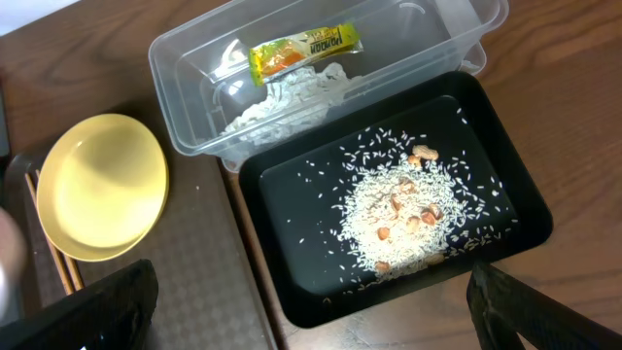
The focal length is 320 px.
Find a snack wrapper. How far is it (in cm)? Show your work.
Pixel: (282, 54)
Endpoints: (250, 68), (356, 32)
Size in pixels = sqrt((356 - 250)^2 + (68 - 32)^2) = 112 px
Actual size: about 13.3 cm
Depth = focal length * actual size / size in pixels = 320 * 13.3 / 112 = 38.0 cm
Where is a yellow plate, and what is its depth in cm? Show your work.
Pixel: (102, 188)
Endpoints: (49, 240), (153, 136)
Size in pixels = sqrt((153 - 49)^2 + (240 - 136)^2) = 147 px
Actual size: about 18.4 cm
Depth = focal length * actual size / size in pixels = 320 * 18.4 / 147 = 40.1 cm
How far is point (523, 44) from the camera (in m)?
0.354
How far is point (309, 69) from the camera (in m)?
0.372
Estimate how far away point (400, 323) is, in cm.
33.0
